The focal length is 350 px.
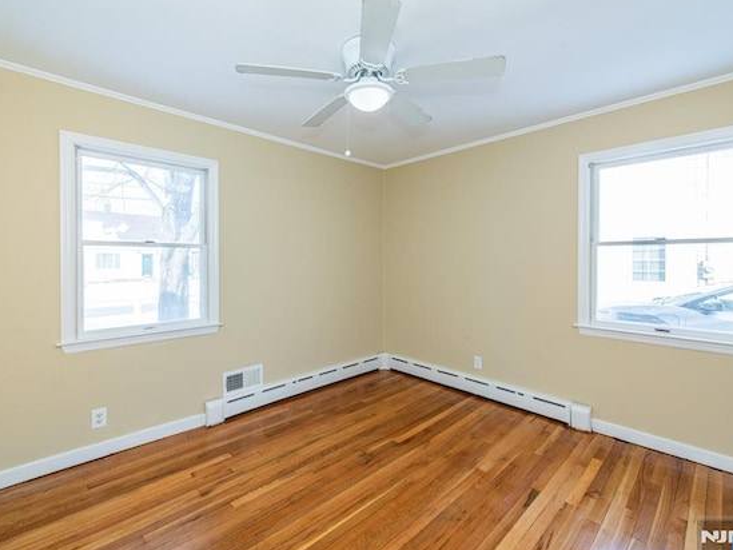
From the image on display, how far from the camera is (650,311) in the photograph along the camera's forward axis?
2760 millimetres

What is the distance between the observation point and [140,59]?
6.78ft

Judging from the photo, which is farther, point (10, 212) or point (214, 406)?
point (214, 406)

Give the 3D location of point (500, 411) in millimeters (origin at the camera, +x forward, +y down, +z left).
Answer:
(3310, 1277, -1241)

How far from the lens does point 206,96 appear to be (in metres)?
2.55

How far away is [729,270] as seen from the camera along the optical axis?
244 cm

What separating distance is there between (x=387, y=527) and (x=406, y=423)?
1.20m

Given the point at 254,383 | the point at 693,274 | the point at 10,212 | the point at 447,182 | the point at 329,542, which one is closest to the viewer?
the point at 329,542

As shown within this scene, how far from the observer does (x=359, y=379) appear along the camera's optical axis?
13.6 feet

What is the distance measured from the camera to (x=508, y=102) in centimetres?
271

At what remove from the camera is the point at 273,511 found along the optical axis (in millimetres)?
1984

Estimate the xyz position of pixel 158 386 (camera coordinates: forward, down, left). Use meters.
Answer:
(2.75, 0.89, 1.68)

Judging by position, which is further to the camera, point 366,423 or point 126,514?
point 366,423

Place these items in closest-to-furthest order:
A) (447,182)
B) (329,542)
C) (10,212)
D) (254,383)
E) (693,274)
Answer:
(329,542)
(10,212)
(693,274)
(254,383)
(447,182)

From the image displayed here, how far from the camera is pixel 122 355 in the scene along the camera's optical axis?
256cm

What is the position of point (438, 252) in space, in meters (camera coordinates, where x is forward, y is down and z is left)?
(4.04, -0.26, -0.82)

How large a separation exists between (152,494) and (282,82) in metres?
2.77

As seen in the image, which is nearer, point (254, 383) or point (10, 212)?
point (10, 212)

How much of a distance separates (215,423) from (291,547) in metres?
1.56

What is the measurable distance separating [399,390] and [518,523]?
6.36ft

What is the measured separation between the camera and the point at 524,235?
335 centimetres

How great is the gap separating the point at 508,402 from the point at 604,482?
1162mm

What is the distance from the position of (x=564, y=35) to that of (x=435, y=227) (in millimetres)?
2280
